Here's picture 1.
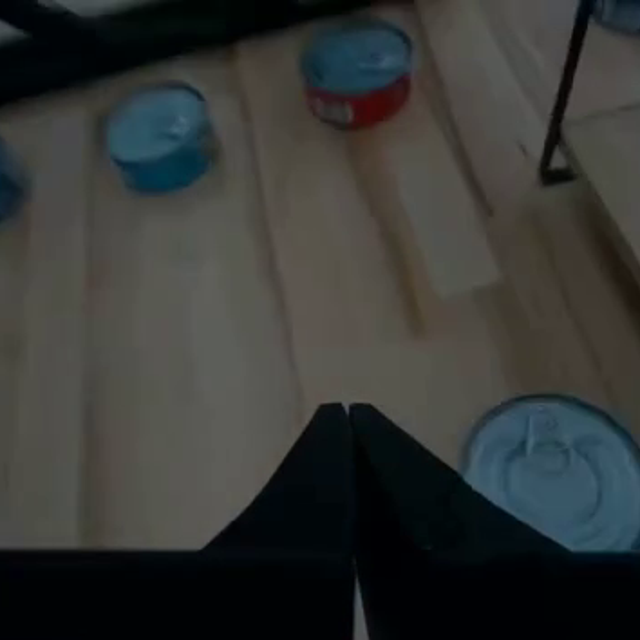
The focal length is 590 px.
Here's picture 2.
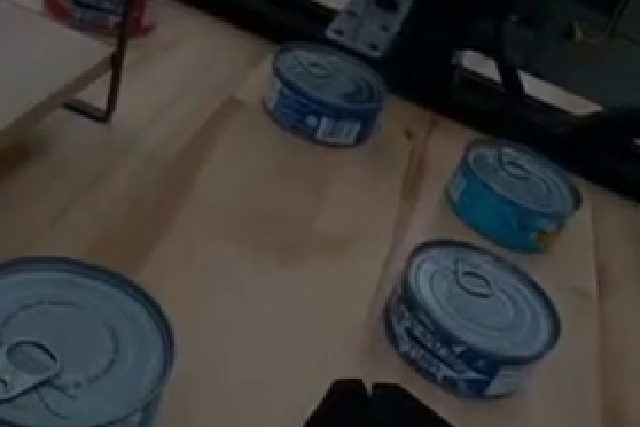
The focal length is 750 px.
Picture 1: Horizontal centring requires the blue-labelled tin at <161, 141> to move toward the right.
